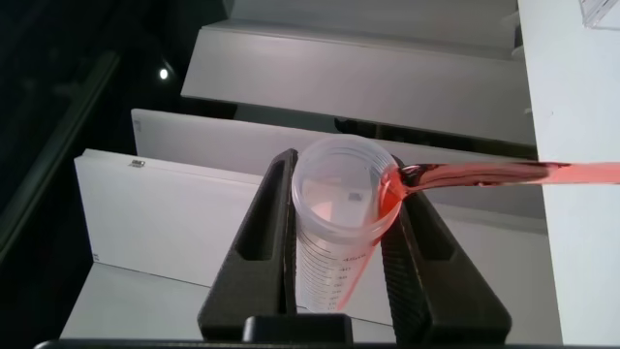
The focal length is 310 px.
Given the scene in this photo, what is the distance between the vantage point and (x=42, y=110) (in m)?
1.961

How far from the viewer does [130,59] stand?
2.422 m

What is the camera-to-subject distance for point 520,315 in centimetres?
88.8

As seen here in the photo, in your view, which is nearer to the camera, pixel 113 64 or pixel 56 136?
pixel 56 136

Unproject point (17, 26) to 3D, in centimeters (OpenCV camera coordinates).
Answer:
(-166.7, -85.3, 180.9)

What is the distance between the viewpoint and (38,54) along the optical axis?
1915 millimetres

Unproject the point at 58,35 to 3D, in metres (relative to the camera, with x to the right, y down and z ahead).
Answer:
(-1.588, -0.891, 2.003)

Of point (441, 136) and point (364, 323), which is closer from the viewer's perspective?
point (364, 323)

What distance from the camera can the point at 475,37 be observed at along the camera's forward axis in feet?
6.244

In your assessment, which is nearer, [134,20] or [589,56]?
[589,56]

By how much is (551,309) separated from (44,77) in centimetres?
275.5

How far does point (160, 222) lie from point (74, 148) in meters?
1.493

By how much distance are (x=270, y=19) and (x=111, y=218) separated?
1.632 m

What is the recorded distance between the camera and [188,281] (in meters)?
1.129

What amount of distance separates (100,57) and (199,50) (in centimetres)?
106.0

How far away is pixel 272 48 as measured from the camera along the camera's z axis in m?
1.655

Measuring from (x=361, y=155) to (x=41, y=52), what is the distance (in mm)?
2579

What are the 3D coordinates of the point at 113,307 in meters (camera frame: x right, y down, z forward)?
(-0.685, 0.482, 1.114)

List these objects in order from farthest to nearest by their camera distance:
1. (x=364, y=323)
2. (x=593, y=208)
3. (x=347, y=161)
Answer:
(x=364, y=323) → (x=593, y=208) → (x=347, y=161)

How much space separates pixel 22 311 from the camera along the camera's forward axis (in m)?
1.947

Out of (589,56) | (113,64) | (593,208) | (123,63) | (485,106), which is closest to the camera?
(593,208)

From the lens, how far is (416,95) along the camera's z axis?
1538 millimetres

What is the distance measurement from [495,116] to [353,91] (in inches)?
26.94
